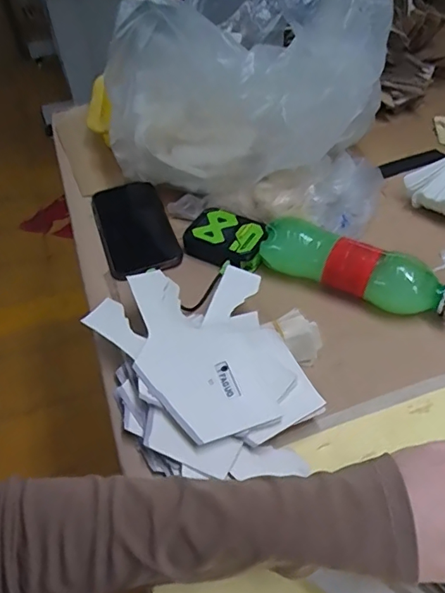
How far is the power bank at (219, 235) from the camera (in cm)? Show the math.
Opposite edges: (183, 233), (261, 260)
Actual size ~ 9.3 cm
Apparent size = sqrt((261 - 183)**2 + (260 - 233)**2) = 83 px
Focal length ~ 510 px
Depth = focal length * actual size / apparent size = 510 * 9.3 / 83 = 57.1 cm
